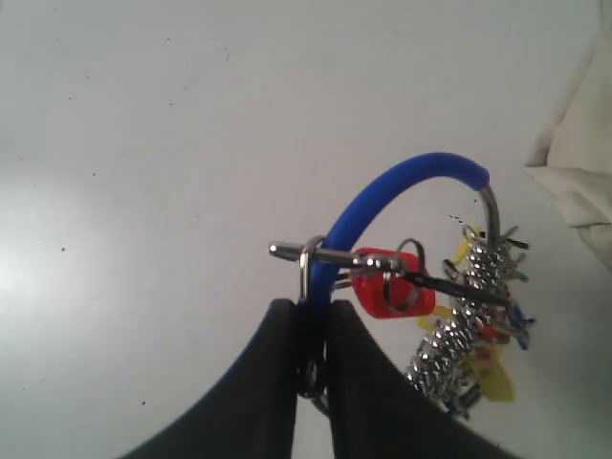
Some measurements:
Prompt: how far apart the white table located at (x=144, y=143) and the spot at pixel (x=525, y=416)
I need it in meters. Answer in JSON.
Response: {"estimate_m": 0.371}

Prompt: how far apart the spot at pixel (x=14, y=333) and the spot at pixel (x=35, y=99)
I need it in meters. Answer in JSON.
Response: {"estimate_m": 0.262}

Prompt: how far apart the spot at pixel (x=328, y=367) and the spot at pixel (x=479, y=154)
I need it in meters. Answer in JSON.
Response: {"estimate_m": 0.257}

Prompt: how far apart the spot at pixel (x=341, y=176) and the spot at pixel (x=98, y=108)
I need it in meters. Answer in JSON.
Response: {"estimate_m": 0.290}

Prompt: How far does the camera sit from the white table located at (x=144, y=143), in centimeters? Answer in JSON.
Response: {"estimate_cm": 44.4}

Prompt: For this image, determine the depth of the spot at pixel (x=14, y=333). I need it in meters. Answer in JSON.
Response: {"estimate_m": 0.437}

